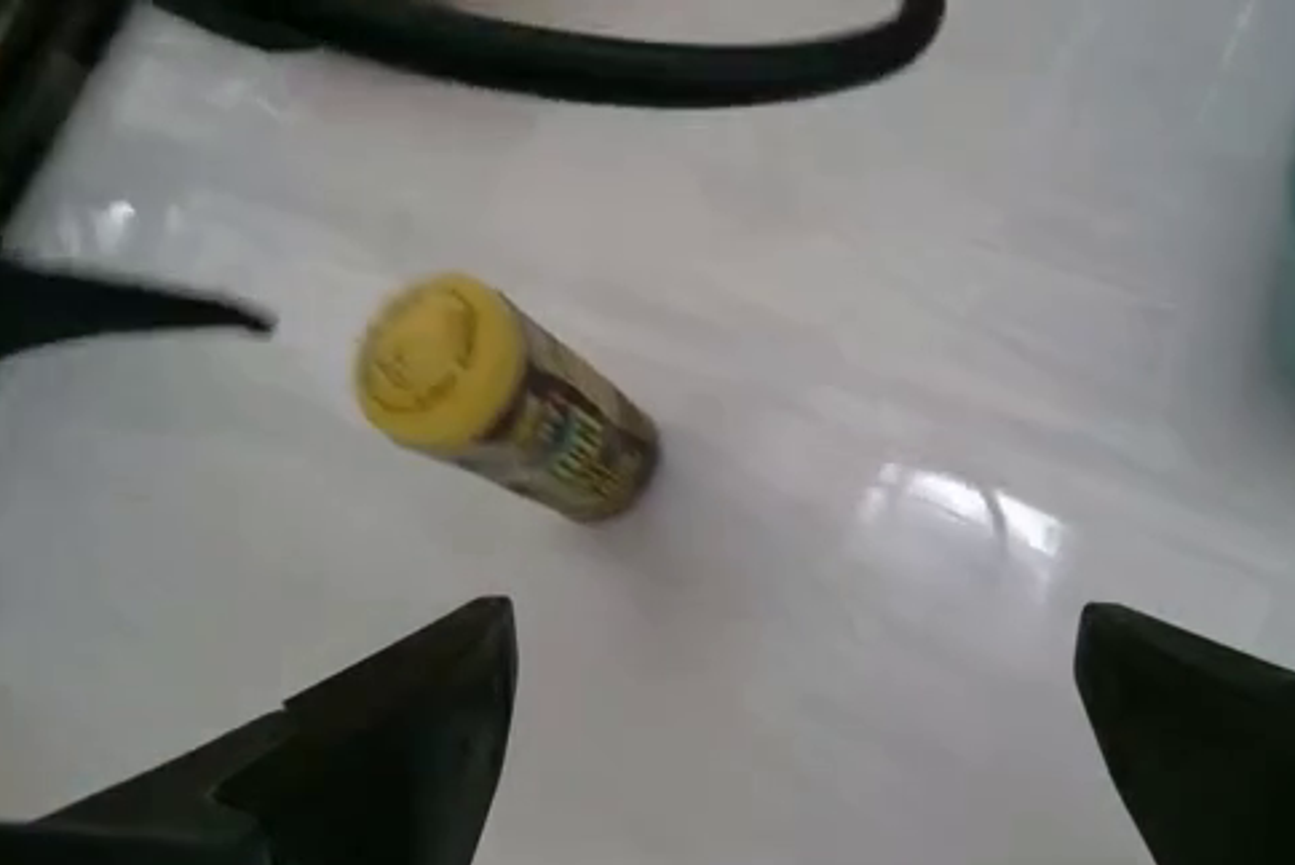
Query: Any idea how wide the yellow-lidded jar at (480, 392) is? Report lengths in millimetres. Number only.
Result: 45
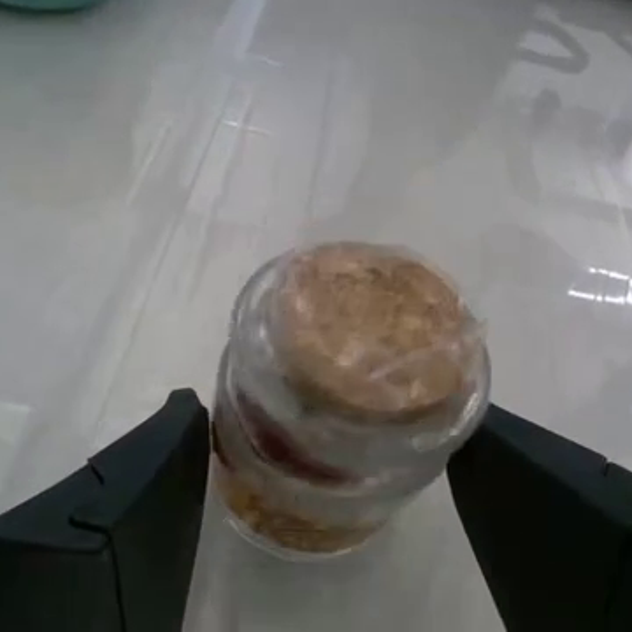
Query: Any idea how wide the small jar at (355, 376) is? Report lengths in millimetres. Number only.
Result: 41
